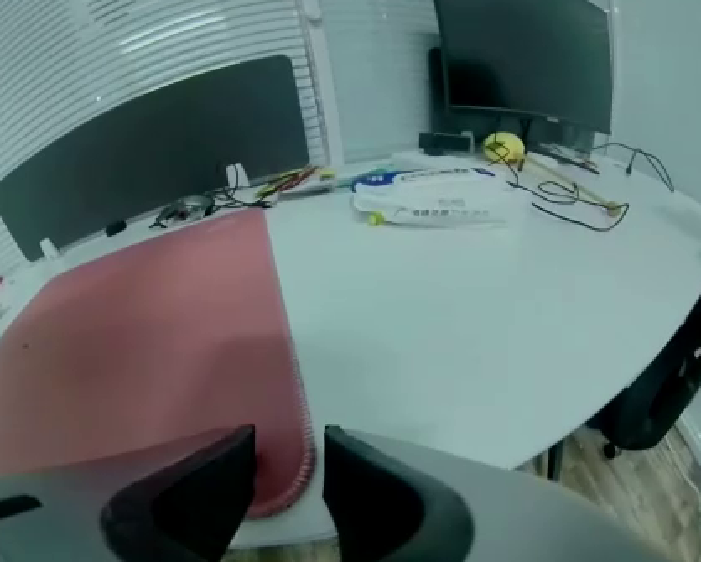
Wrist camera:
> Which has the lower depth value, the surface at (289, 130) or the surface at (488, 452)?
Options: the surface at (289, 130) | the surface at (488, 452)
the surface at (488, 452)
> Based on this photo, what's the distance between the mat at (143, 341) and the surface at (405, 230)?
Options: 9.9 inches | 15.6 inches | 24.6 inches | 38.7 inches
9.9 inches
> Is distance camera to the mat at (143, 341) smaller than 8 inches?
Options: No | Yes
Yes
> what is distance between the surface at (289, 130) and the surface at (488, 452)
Options: 34.2 inches | 52.9 inches | 22.1 inches
22.1 inches
